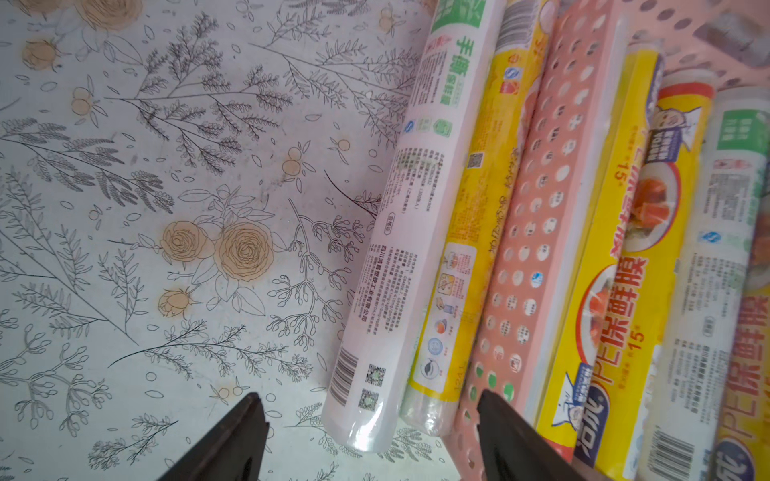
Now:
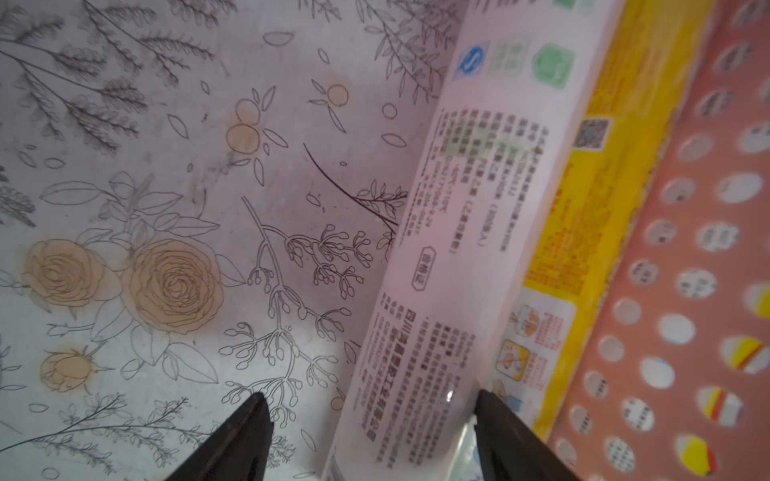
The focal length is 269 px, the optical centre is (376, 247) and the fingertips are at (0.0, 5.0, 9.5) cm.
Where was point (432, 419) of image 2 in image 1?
[397, 302]
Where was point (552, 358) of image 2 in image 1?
[467, 279]
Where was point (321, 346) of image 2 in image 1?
[331, 293]
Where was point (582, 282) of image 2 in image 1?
[478, 235]
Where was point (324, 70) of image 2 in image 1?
[336, 132]
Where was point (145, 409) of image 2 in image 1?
[218, 332]
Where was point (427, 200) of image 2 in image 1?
[390, 191]
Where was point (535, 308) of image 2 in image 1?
[455, 252]
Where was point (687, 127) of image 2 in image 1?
[527, 157]
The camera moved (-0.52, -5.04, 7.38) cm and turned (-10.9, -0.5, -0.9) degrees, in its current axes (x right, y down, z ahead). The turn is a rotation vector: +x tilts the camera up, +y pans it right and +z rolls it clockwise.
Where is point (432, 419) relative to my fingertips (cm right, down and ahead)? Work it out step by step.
In image 1: (397, 302)
Lens distortion: small
With the camera's turn undone = (397, 302) rotated by (10.9, 0.5, 0.9) degrees = (398, 250)
Disparity in y = 250 − 419 = -169 px
Pixels from centre = 250 − 247 = 3 px
Depth = (focal length × move down − pixels from centre × move ahead) ÷ disparity = (269 × (-5.04) − 3 × 7.38) ÷ (-169) = (-1355.76 − 22.14) ÷ (-169) = -1377.9 ÷ (-169) = 8.2 cm
Right of the camera ≈ 1.7 cm
Down from the camera ≈ 4.9 cm
Offset = (right, down, depth) − fingertips = (1.7, 4.9, 8.2) − (0.0, 5.0, 9.5) = (1.7, -0.1, -1.3) cm
Between the fingers? yes
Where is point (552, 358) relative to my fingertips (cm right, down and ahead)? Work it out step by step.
In image 1: (467, 279)
Lens distortion: small
With the camera's turn undone = (467, 279) rotated by (10.9, 0.5, 0.9) degrees = (469, 229)
Disparity in y = 229 − 358 = -129 px
Pixels from centre = 229 − 247 = -18 px
Depth = (focal length × move down − pixels from centre × move ahead) ÷ disparity = (269 × (-5.04) − (-18) × 7.38) ÷ (-129) = (-1355.76 − (-132.84)) ÷ (-129) = -1222.92 ÷ (-129) = 9.5 cm
Right of the camera ≈ 6.3 cm
Down from the camera ≈ 3.7 cm
Offset = (right, down, depth) − fingertips = (6.3, 3.7, 9.5) − (0.0, 5.0, 9.5) = (6.3, -1.3, 0.0) cm
Between the fingers? no
